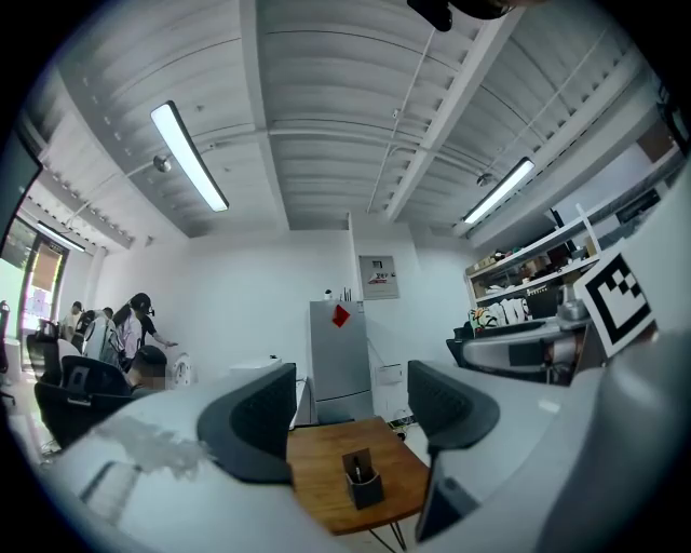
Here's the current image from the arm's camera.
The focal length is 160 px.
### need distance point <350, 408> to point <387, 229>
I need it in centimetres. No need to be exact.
210 centimetres

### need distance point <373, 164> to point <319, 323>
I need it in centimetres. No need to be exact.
167 centimetres

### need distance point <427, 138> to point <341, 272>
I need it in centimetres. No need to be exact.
172 centimetres

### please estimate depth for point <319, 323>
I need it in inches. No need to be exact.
51 inches

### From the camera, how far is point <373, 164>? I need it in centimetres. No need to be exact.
150 centimetres

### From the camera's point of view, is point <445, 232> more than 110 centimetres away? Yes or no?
yes

